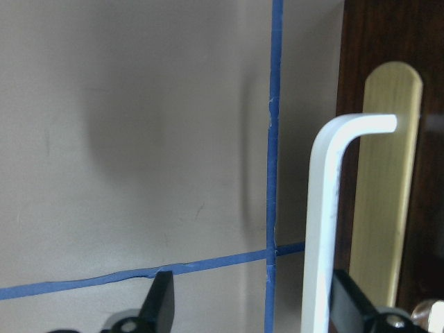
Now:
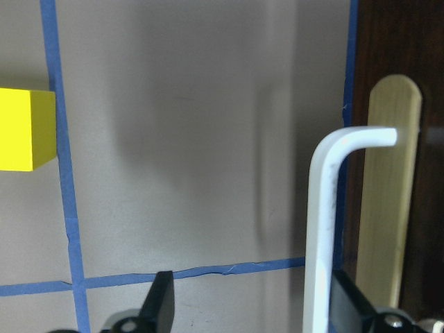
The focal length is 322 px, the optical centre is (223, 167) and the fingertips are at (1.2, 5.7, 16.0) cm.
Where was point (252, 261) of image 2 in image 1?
[181, 261]
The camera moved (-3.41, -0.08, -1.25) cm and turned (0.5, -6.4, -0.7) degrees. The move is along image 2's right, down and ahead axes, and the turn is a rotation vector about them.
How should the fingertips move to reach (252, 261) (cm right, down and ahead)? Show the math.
Match in image 1: (181, 261)
Lens distortion: small
Without the rotation = (181, 261) rotated by (-0.5, 6.4, 0.7) degrees = (216, 263)
Parallax in x = 216 - 252 = -36 px
Pixels from centre = 216 - 223 = -7 px
Depth = (focal length × move right - pixels from centre × move ahead) / parallax = (322 × (-3.41) - (-7) × (-1.25)) / (-36) = (-1098.02 - 8.75) / (-36) = -1106.77 / (-36) = 30.7 cm
Right of the camera = (x - centre x) × depth / focal length = (252 - 223) × 30.7 / 322 = 2.8 cm
Down from the camera = (y - centre y) × depth / focal length = (261 - 167) × 30.7 / 322 = 9.0 cm
Offset = (right, down, depth) - fingertips = (2.8, 9.0, 30.7) - (1.2, 5.7, 16.0) = (1.6, 3.3, 14.7) cm
Between the fingers? no
